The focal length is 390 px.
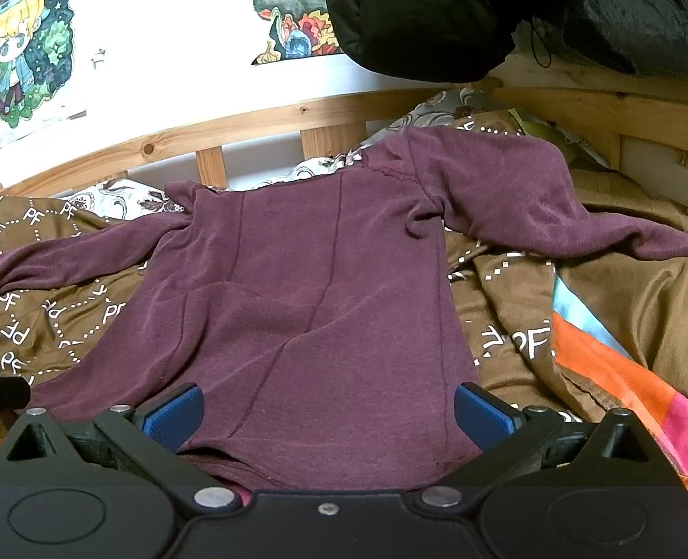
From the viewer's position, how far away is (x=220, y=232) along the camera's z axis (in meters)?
0.43

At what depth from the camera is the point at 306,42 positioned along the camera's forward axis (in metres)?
0.62

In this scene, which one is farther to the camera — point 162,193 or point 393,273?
point 162,193

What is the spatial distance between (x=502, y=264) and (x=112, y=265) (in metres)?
0.45

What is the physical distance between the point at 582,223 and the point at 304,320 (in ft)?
0.76

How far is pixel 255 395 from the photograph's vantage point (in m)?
0.25

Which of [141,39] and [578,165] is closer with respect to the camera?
[578,165]

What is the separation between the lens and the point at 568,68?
17.36 inches

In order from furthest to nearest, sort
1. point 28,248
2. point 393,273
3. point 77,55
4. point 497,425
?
point 77,55
point 28,248
point 393,273
point 497,425

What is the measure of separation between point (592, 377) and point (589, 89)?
0.43m

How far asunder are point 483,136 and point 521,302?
203mm

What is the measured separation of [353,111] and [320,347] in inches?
19.36

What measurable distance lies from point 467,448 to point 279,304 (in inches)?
7.44

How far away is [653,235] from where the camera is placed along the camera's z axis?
0.704 feet

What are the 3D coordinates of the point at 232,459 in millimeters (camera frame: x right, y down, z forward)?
(-57, 92, 178)

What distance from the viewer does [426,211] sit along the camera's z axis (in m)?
0.38

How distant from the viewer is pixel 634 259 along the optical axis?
215mm

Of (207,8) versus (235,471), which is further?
(207,8)

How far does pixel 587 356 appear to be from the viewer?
0.632 feet

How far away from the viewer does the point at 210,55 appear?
0.60 metres

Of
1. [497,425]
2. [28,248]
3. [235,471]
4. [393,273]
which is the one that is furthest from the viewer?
[28,248]

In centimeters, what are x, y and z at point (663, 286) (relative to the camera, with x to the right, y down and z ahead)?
(20.6, 0.3, 18.6)

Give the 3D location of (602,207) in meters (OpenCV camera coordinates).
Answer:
(0.254, -0.072, 0.315)
